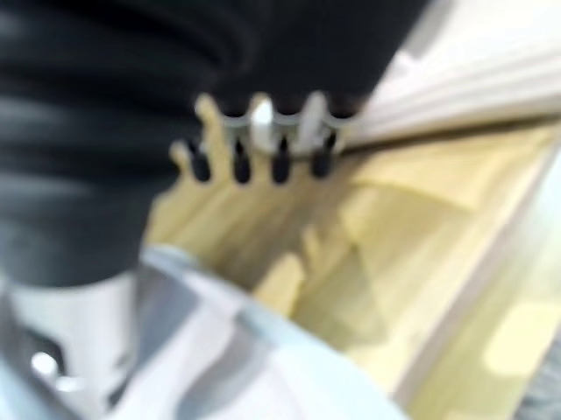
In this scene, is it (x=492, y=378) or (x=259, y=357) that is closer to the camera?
(x=259, y=357)

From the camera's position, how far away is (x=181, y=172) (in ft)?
0.28

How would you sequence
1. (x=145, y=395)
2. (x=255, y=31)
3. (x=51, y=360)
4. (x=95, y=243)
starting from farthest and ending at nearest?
1. (x=145, y=395)
2. (x=51, y=360)
3. (x=95, y=243)
4. (x=255, y=31)

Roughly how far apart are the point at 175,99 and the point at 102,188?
30 mm

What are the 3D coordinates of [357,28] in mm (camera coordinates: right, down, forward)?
(23, -51, 72)

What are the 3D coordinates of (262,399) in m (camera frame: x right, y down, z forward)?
(-0.002, 0.066, 0.104)

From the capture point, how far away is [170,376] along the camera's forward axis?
141 mm

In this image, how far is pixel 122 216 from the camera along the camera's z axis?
0.08 m

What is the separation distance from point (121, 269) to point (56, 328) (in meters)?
0.03

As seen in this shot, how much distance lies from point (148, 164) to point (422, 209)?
0.15 m

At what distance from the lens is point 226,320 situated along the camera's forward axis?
137 millimetres

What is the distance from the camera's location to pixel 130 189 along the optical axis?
0.246ft

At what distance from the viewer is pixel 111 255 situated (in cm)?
9.0

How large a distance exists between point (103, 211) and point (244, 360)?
0.08 meters

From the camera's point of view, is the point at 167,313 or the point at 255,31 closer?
the point at 255,31

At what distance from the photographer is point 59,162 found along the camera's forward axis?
0.216ft

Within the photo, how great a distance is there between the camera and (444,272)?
0.14 metres

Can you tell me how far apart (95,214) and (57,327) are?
0.180ft

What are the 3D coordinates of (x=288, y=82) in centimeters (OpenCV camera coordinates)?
(0.7, -4.3, 8.4)

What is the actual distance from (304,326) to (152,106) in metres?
0.14

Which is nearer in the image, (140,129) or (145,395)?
(140,129)

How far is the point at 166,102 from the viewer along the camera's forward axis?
6.2cm

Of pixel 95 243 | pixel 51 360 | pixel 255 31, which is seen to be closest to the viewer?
pixel 255 31
